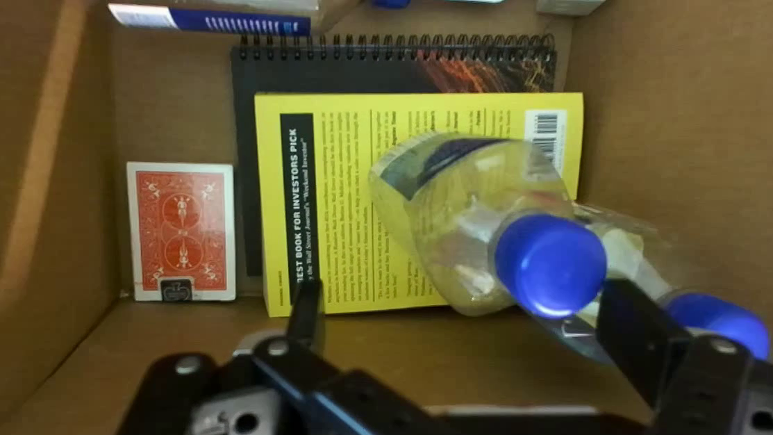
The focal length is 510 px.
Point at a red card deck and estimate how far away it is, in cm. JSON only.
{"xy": [180, 192], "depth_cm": 32.7}
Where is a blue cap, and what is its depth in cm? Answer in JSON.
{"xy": [550, 259], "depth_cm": 15.3}
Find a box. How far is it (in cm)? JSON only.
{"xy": [65, 94], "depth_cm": 26.0}
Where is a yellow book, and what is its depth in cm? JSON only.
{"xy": [328, 133], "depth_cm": 30.9}
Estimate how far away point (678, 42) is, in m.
0.27
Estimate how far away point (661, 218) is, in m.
0.27
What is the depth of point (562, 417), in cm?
9.7
